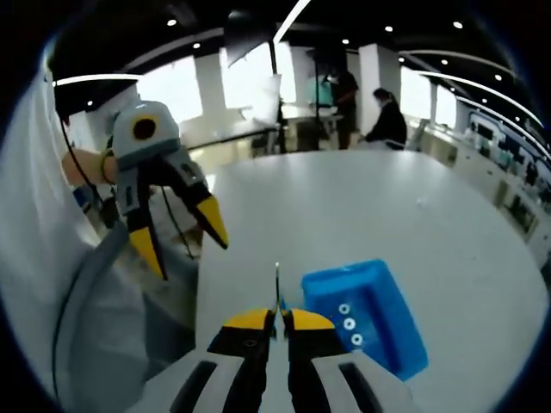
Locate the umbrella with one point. I don't see any umbrella in this image.
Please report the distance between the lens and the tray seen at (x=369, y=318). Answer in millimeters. Approx. 208 mm
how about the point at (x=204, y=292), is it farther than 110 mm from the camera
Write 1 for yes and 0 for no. 1
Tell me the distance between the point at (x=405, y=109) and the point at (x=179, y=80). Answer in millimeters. Approx. 5188 mm
